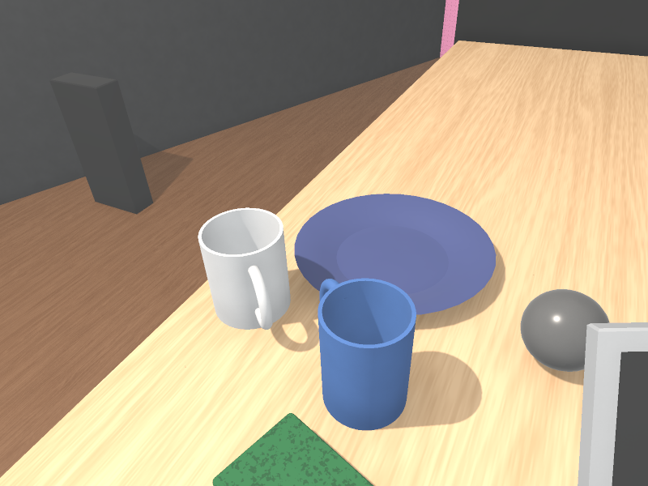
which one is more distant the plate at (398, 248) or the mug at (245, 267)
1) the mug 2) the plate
2
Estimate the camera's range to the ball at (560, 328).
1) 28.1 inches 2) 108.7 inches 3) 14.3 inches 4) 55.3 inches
3
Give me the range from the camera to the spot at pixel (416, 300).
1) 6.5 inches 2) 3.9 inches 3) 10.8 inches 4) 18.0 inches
4
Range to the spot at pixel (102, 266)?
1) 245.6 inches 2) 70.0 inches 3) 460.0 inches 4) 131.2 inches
2
